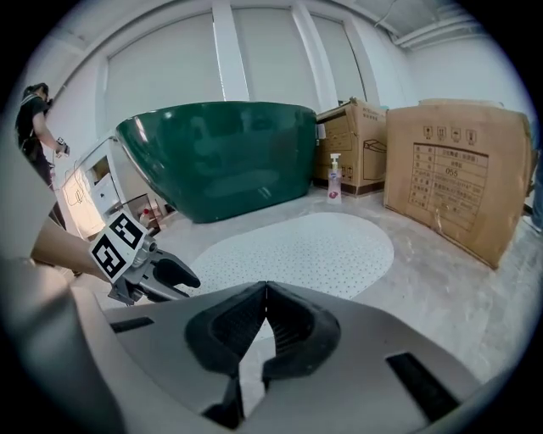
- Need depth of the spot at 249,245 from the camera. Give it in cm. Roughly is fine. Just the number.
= 42
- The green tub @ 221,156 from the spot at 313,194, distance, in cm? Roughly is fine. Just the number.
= 59
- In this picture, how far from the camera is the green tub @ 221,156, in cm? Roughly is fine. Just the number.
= 50
